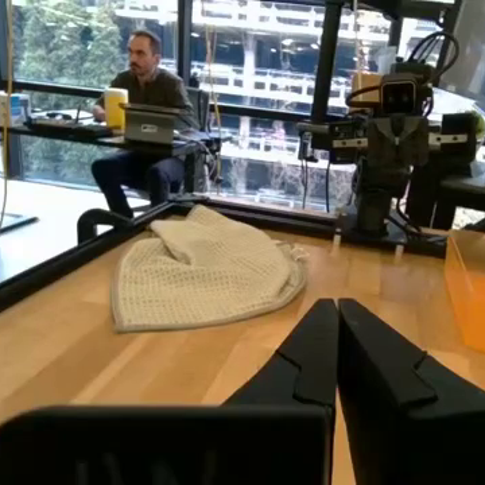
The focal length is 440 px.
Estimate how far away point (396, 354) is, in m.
0.074
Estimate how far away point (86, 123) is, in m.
2.262
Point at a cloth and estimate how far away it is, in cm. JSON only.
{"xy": [206, 275], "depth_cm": 54.1}
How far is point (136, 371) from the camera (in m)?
0.376
